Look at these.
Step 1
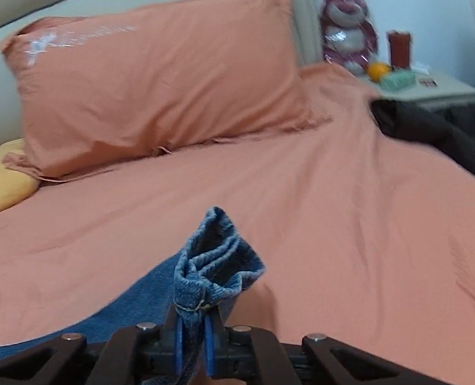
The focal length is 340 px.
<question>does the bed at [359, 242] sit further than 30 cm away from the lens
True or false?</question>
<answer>True.</answer>
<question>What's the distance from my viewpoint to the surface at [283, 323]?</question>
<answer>~30.8 cm.</answer>
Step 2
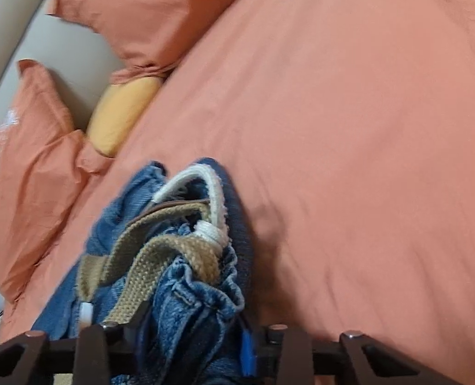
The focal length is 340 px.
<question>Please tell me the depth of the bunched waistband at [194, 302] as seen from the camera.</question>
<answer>~10.4 cm.</answer>
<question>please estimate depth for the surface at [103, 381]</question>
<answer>~5.8 cm.</answer>
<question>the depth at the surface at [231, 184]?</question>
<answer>~21.1 cm.</answer>
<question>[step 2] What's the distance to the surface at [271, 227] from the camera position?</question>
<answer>~16.2 cm.</answer>
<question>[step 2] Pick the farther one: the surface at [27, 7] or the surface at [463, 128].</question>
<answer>The surface at [27, 7].</answer>
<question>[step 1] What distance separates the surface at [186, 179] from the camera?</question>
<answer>~56.7 cm.</answer>
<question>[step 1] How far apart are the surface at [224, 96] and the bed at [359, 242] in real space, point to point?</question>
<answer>~39.3 cm.</answer>
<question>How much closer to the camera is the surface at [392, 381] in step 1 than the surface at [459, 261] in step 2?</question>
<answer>2.6 cm.</answer>
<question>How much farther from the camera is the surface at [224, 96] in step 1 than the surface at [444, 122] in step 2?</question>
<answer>52.8 cm.</answer>
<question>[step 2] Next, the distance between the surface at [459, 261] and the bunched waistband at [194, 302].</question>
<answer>~8.5 cm.</answer>
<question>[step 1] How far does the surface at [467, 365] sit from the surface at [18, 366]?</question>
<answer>~33.2 cm.</answer>
